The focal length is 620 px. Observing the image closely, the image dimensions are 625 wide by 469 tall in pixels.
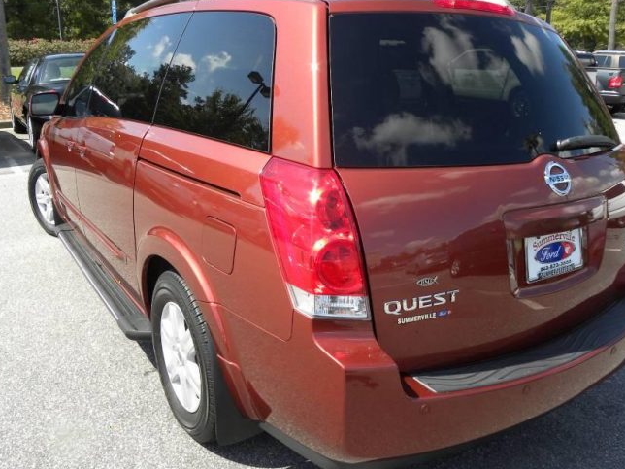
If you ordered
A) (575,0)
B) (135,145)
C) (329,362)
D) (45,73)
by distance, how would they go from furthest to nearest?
1. (575,0)
2. (45,73)
3. (135,145)
4. (329,362)

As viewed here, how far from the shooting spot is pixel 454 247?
2069mm

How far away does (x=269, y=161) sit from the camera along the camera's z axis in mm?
2175

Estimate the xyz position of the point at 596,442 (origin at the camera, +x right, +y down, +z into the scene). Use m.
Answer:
(1.30, 0.95, 2.89)

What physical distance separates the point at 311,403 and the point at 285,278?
1.37 ft

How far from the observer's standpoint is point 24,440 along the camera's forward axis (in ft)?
9.33

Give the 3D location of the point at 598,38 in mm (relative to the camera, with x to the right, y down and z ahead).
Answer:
(23750, -16297, 52183)

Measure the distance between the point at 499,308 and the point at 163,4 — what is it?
2.59m

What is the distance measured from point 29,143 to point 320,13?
999cm

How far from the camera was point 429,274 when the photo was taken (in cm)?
204

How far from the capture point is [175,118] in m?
2.85

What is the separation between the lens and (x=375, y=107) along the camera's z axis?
2.14 meters

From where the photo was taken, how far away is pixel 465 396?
2.05 meters

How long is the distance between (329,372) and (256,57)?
124cm

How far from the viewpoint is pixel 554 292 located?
2352 millimetres

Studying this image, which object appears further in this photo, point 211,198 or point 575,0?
point 575,0

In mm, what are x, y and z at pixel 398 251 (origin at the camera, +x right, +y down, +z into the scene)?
(273, 56, 1991)

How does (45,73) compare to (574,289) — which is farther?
(45,73)

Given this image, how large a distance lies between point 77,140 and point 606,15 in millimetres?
53732

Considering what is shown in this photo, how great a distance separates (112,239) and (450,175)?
7.31ft

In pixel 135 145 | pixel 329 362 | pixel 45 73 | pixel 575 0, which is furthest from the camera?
pixel 575 0

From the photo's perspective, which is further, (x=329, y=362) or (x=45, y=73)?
(x=45, y=73)

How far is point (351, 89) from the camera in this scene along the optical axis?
214 cm
